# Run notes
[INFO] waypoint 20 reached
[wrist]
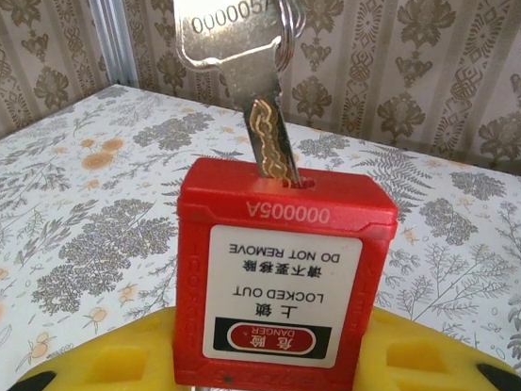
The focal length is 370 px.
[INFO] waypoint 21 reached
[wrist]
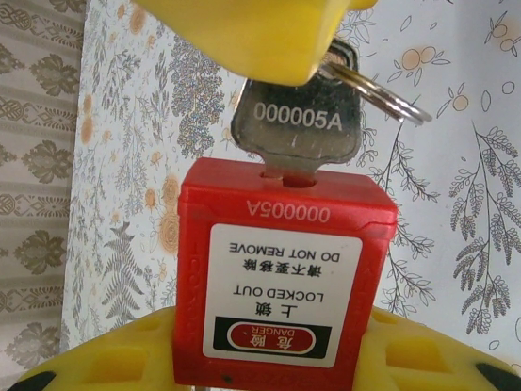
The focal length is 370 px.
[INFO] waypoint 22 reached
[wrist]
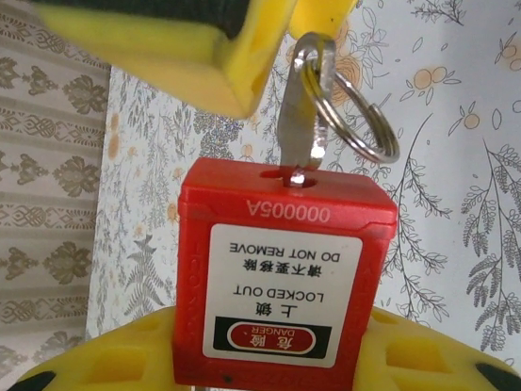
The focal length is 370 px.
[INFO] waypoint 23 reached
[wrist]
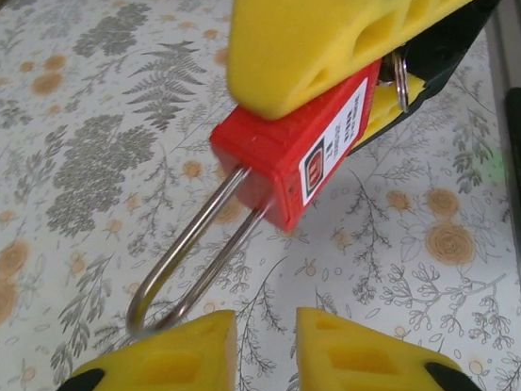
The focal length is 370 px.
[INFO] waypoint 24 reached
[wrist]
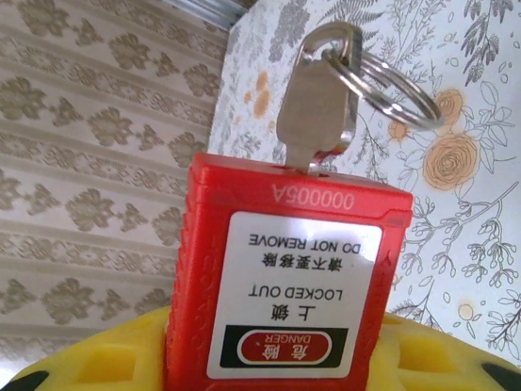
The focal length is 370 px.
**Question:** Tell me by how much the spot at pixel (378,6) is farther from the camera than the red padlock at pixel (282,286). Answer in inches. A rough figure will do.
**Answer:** 11 inches.

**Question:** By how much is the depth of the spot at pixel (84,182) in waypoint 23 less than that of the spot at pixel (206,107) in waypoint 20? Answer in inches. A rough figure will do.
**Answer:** 9 inches.

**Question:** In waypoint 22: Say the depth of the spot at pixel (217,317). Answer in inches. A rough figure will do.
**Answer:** 3 inches.

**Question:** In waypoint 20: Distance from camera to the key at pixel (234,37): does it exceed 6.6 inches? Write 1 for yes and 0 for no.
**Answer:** 0

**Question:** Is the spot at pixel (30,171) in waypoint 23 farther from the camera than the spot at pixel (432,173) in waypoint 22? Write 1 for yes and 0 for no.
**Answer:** 1

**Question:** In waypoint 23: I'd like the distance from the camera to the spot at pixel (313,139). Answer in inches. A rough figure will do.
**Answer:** 3 inches.

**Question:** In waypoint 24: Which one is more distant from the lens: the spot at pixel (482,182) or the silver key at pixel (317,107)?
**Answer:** The spot at pixel (482,182).

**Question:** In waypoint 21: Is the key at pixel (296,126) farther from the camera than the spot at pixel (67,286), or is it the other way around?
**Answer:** The spot at pixel (67,286).

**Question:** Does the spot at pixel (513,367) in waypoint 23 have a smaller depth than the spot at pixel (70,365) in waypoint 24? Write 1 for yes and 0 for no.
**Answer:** 0

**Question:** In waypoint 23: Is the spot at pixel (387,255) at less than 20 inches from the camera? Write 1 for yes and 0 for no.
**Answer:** 1

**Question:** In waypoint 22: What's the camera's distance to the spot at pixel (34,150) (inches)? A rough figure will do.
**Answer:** 22 inches.

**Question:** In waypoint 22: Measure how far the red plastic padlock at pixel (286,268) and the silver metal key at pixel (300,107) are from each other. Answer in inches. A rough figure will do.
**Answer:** 1 inch.

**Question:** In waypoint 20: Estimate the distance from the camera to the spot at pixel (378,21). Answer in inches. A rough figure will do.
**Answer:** 19 inches.

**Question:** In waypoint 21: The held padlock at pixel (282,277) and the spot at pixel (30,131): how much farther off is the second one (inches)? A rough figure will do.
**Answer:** 19 inches.

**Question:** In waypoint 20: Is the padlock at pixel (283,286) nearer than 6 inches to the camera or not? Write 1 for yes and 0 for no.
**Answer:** 1

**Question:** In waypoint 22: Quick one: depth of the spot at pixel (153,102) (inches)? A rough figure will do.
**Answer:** 19 inches.

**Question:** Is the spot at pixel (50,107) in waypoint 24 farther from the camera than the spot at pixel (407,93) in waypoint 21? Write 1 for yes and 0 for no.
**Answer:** 1

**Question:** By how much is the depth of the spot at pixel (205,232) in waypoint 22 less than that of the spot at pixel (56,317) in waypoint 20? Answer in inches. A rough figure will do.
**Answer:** 9 inches.

